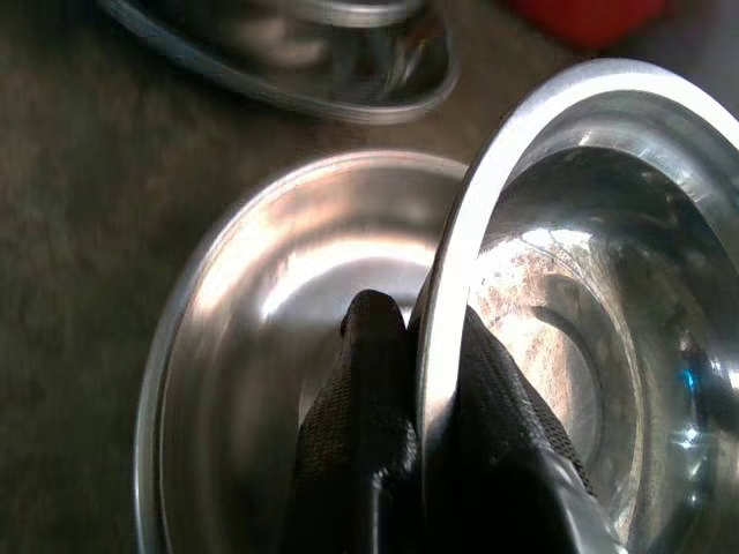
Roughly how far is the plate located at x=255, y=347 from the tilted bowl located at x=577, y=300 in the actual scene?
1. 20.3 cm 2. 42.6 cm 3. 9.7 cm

3.

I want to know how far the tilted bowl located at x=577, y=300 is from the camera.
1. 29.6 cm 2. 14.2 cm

2.

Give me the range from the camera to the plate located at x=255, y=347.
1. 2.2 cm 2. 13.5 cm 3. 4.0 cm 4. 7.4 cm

2.

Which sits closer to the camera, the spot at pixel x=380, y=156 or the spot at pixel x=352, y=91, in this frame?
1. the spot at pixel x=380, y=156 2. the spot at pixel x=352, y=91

1.

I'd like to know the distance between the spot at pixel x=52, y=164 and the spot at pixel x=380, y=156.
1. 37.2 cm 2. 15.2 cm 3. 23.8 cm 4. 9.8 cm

4.

